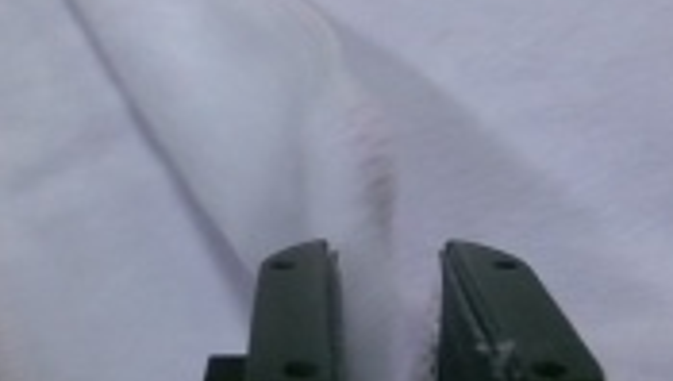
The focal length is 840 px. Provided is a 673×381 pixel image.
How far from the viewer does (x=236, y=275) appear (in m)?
0.182

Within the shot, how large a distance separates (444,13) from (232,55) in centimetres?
5.8

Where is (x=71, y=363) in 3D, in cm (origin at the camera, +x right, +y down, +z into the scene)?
(-5.6, 3.6, 17.1)

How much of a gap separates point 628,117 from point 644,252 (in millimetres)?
35

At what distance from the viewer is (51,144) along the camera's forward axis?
208 millimetres

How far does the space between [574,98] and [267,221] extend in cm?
8.0

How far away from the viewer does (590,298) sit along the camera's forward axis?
17.2 cm

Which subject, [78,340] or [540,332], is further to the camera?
[78,340]

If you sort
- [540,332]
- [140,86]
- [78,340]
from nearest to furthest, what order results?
[540,332] < [78,340] < [140,86]

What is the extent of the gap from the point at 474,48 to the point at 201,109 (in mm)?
70

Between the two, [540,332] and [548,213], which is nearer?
[540,332]

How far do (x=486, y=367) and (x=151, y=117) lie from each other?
13.9 cm

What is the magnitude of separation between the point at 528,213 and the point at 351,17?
74 millimetres

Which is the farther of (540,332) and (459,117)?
(459,117)

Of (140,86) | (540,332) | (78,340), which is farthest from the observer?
(140,86)

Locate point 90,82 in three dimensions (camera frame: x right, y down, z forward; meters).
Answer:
(-0.065, -0.028, 0.222)

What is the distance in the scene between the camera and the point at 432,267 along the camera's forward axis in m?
0.182

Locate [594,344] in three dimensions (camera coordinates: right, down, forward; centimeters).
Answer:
(5.1, 3.1, 16.6)

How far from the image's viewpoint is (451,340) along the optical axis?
0.342 feet

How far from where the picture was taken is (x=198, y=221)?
19.2cm

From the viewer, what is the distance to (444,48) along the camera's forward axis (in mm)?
213

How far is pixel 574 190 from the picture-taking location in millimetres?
186

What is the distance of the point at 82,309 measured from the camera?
0.179 m
